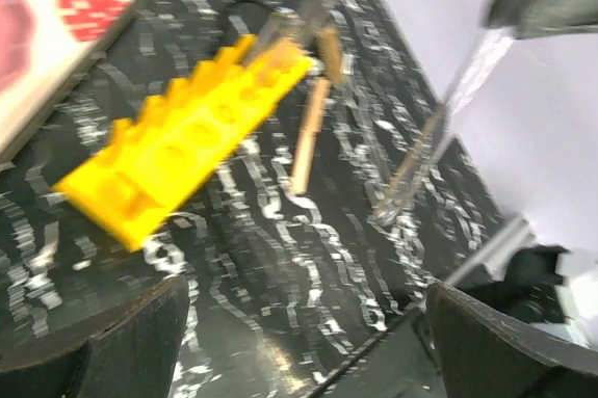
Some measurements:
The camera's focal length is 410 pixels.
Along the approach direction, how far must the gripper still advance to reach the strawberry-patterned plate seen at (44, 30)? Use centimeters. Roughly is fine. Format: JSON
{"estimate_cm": 28}

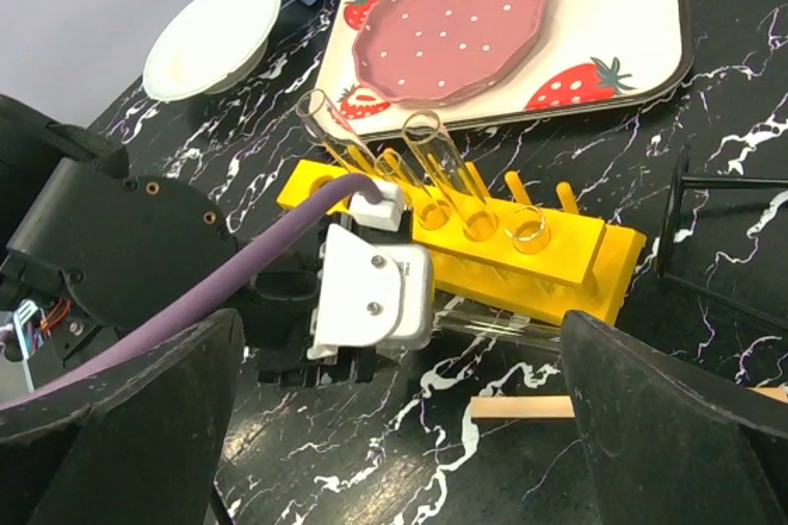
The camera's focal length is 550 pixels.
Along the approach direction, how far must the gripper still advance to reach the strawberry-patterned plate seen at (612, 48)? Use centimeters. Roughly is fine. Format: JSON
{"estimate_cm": 34}

